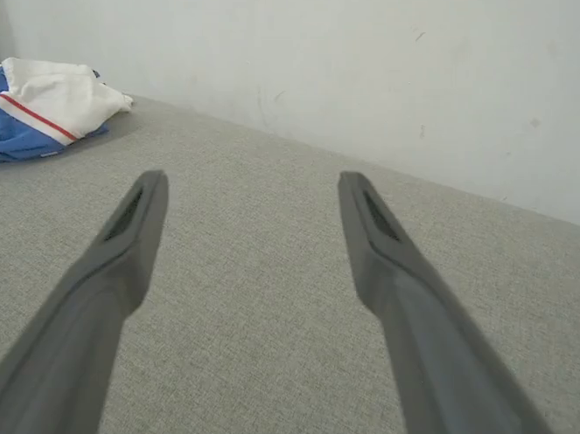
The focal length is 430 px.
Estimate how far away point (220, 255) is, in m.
0.311
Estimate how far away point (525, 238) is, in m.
0.342
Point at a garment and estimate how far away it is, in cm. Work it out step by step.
Location: (42, 105)
Endpoints: (4, 60), (18, 160)
Size in the image = √((18 - 4)² + (160 - 60)²) = 101 px
Actual size ≈ 10.9 cm
Depth = focal length · actual size / size in the image = 430 · 10.9 / 101 = 46.4 cm
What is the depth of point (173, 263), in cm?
30.5
